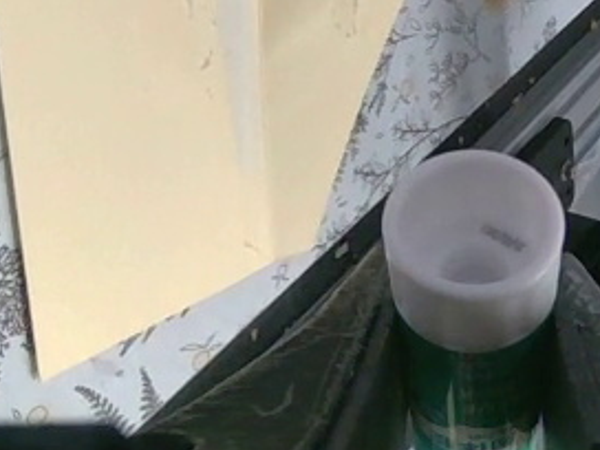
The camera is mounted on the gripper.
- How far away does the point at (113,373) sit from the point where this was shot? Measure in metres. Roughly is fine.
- It's about 0.36m away.
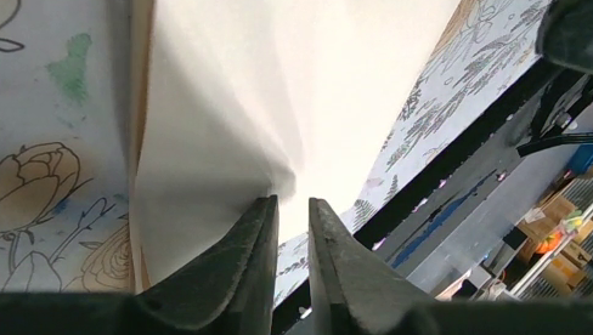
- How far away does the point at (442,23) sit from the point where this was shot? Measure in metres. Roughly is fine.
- It's about 0.15m away.
